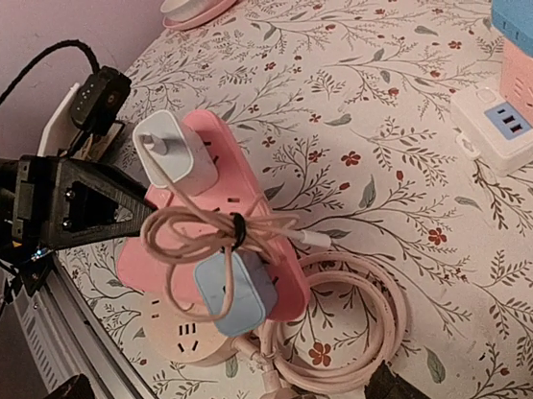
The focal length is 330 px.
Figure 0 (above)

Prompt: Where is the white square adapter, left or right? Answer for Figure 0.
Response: left

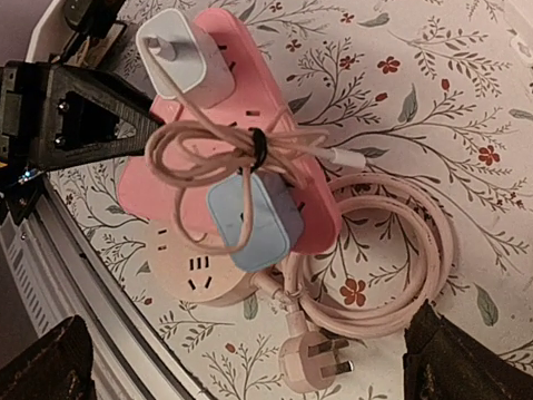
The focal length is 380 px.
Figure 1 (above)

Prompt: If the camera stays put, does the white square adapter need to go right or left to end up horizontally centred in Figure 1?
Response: right

